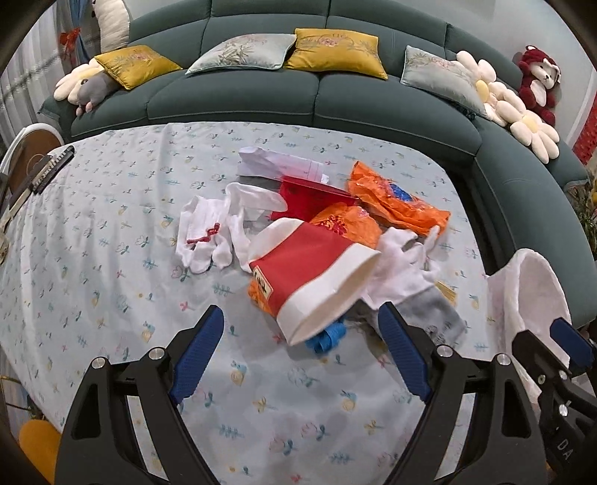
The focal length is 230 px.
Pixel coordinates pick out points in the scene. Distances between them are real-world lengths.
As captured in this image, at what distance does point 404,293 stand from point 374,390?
0.308 ft

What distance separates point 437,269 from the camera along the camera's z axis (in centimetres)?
19.7

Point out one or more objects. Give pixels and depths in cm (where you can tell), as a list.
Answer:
- dark comb-like strip (52, 168)
- red-and-white paper cup (313, 276): 15.7 cm
- floral tablecloth (112, 261): 21.4 cm
- grey pouch (437, 321): 18.0 cm
- red carton (310, 198): 25.6 cm
- blue scrap (325, 338): 16.7 cm

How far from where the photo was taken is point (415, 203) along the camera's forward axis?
0.940 ft

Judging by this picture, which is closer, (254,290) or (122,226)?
(254,290)

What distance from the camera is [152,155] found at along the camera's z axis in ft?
1.076

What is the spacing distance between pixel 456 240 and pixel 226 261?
0.964ft

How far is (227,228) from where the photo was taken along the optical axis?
0.236 metres

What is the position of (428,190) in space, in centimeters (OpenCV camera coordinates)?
(20.4, -8.2, 31.7)

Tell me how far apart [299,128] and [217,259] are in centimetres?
29.4

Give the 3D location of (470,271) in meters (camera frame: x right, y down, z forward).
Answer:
(0.223, 0.037, 0.237)

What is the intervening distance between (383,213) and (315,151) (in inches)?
6.44

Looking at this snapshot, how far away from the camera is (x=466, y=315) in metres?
0.204

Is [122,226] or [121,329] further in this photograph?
[122,226]

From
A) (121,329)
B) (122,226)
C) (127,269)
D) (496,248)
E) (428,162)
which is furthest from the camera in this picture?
(496,248)

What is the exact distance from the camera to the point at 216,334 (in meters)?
0.103

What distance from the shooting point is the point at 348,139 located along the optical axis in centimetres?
37.9

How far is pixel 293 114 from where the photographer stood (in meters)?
0.715
